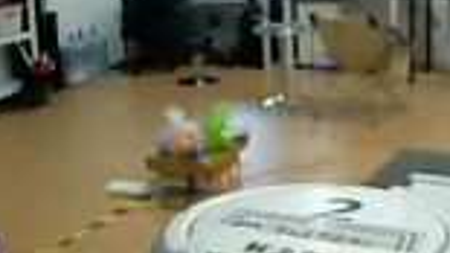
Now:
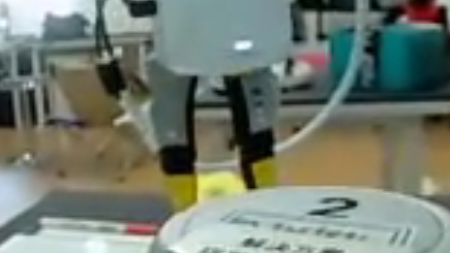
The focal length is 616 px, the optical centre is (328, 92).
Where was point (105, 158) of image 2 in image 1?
[358, 104]
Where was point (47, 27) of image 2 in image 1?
out of view
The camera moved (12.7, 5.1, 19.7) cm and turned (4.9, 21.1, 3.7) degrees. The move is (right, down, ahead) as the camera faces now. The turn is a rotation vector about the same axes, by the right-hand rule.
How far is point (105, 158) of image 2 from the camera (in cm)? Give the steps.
Match in image 1: (358, 104)
Lens distortion: too large to triangulate
Depth ≈ 391.4 cm
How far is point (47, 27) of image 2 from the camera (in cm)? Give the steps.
Match in image 1: out of view, so can't triangulate
Depth ≈ 489.8 cm
